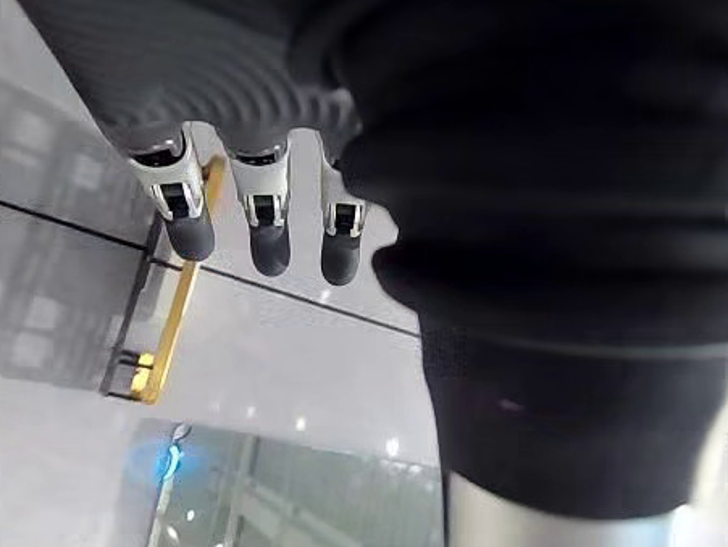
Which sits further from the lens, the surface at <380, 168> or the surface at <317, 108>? The surface at <317, 108>
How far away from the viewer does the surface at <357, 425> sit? Approx. 71.3 centimetres
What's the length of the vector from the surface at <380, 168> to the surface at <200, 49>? Approx. 3.4 centimetres
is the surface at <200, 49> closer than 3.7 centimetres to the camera No
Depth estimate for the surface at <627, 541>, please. Approx. 6.5 centimetres
